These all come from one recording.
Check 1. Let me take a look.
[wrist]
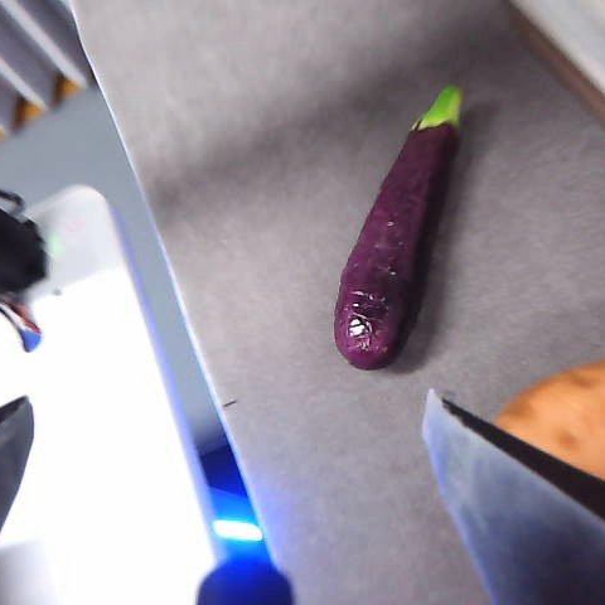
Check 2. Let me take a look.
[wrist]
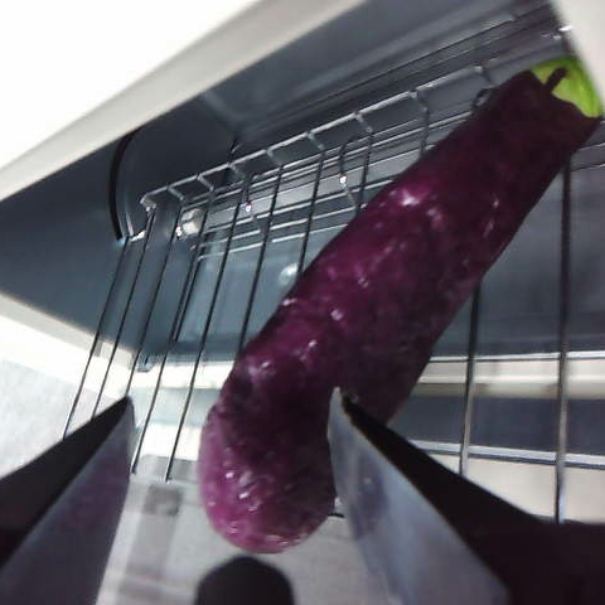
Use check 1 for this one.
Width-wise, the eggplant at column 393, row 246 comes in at 38 mm.
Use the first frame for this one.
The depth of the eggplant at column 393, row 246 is 303 mm.
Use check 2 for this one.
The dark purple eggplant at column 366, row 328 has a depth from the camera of 136 mm.
